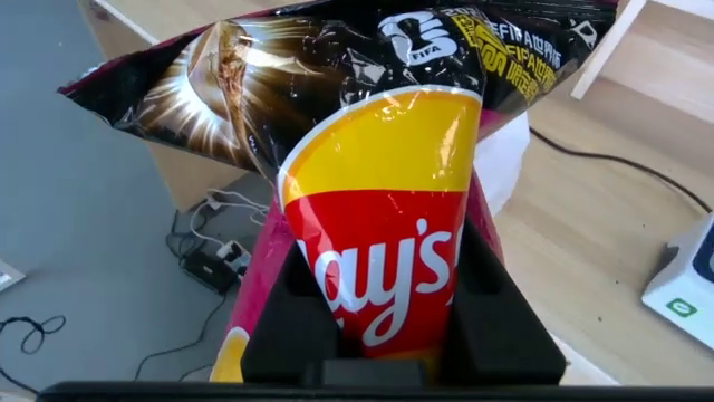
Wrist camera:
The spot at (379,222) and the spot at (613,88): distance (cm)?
75.9 centimeters.
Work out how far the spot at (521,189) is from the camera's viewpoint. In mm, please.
474 millimeters.
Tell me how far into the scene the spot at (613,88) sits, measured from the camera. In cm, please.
64.5 centimeters.
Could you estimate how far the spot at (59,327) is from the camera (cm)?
128.8 centimeters.
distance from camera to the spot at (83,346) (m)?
1.254 meters.
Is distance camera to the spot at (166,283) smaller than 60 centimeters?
No.
